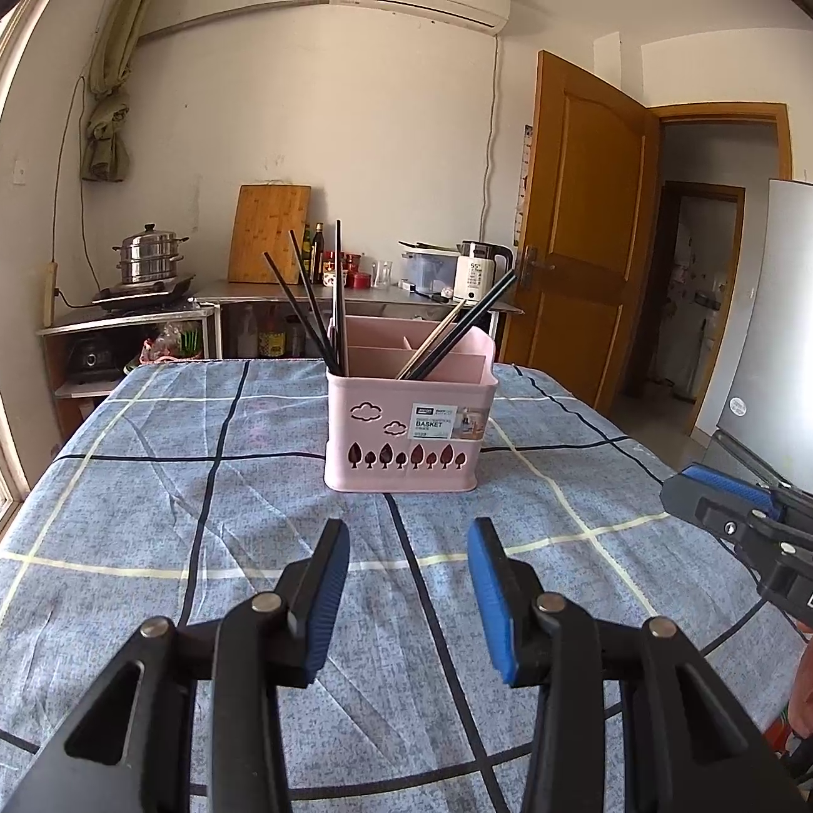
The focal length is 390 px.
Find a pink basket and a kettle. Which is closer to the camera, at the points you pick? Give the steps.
Pink basket: pixel (396, 436), depth ≈ 32.9 cm
Kettle: pixel (475, 264), depth ≈ 126.7 cm
Comparison: 32.9 < 126.7
Closer to the camera: pink basket
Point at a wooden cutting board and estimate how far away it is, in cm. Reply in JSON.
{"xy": [271, 210], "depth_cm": 132.3}
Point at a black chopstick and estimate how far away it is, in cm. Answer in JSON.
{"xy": [326, 354], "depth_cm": 31.1}
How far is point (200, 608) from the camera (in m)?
0.204
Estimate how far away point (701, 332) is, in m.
3.022
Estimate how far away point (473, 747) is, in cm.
15.0
